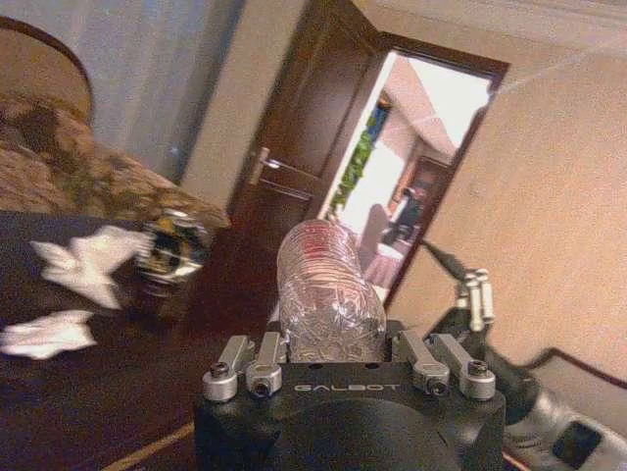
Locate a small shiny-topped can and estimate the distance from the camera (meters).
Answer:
(177,246), 0.569 meters

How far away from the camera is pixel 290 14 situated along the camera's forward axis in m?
2.30

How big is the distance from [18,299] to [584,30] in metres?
2.85

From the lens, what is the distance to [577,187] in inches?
87.40

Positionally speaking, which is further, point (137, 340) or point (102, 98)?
point (102, 98)

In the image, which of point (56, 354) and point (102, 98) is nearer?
point (56, 354)

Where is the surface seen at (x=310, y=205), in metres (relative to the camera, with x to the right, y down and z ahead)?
(-0.036, -0.262, 2.909)

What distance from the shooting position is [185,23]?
8.934 feet

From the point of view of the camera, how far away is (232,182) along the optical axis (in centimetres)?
247.9

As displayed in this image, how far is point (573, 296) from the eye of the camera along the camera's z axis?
2214 millimetres

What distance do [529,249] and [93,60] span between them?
9.469 ft

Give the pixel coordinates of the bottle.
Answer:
(328,295)

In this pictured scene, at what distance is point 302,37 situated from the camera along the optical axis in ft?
7.38

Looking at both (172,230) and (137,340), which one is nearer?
(137,340)

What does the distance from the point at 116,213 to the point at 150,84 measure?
5.298 ft

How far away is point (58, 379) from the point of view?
32.5 cm

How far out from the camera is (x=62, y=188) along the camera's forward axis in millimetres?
1480

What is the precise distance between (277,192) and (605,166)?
1949 mm

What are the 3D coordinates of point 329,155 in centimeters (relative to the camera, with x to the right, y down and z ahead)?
(10.8, -62.1, 283.1)
